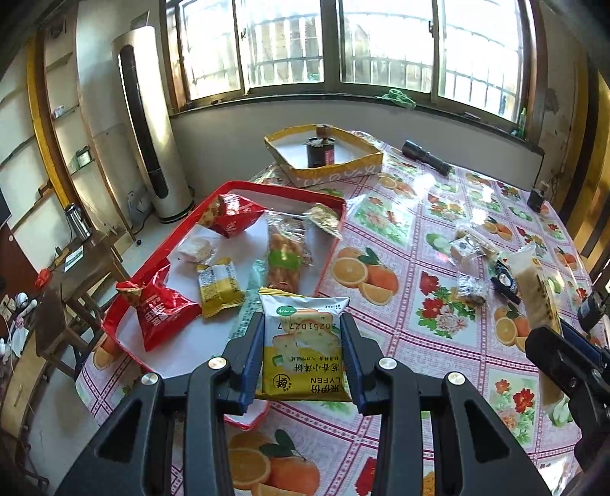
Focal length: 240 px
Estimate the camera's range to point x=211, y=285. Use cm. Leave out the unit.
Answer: 23.6
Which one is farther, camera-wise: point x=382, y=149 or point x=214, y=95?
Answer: point x=214, y=95
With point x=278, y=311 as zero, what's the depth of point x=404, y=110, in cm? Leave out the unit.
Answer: 88.9
